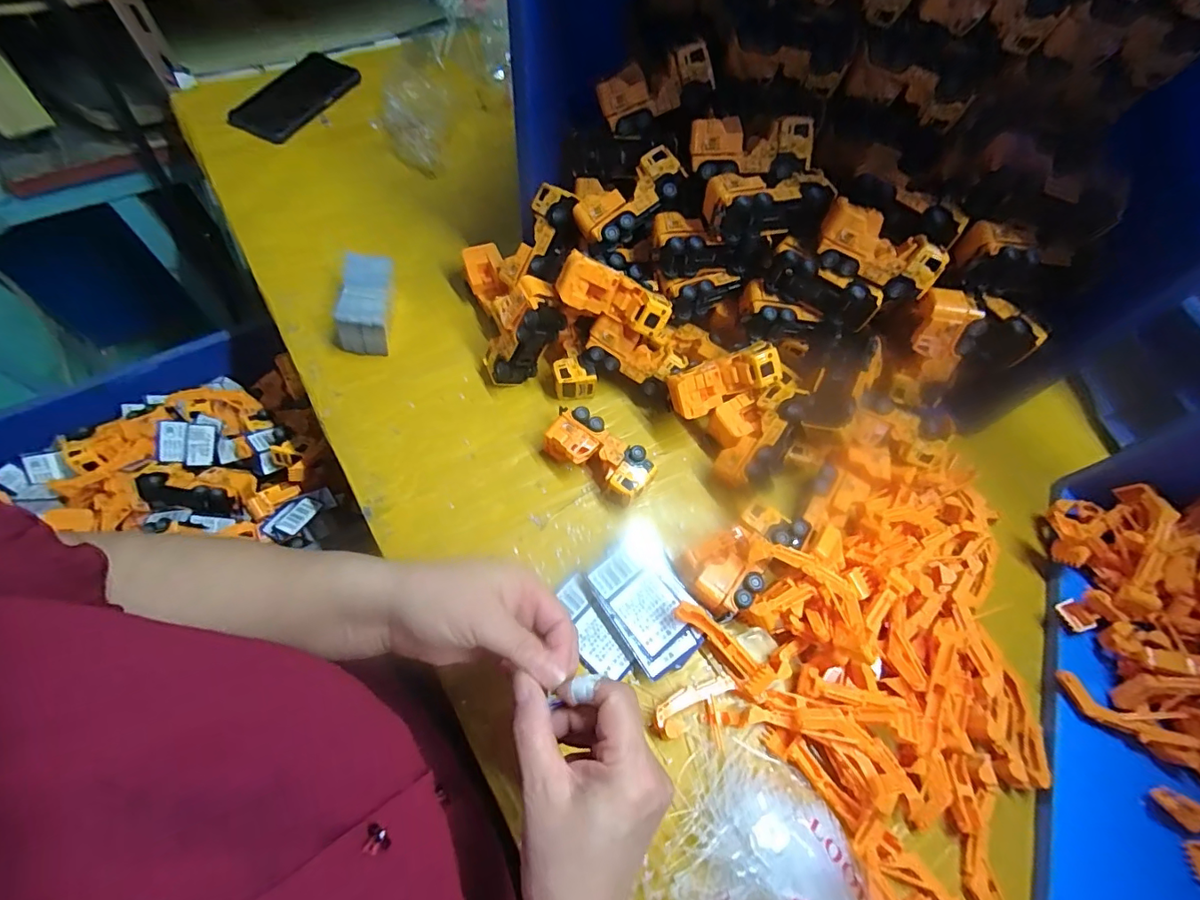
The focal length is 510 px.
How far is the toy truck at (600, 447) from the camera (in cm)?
44.9
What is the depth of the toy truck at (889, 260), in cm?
40.7
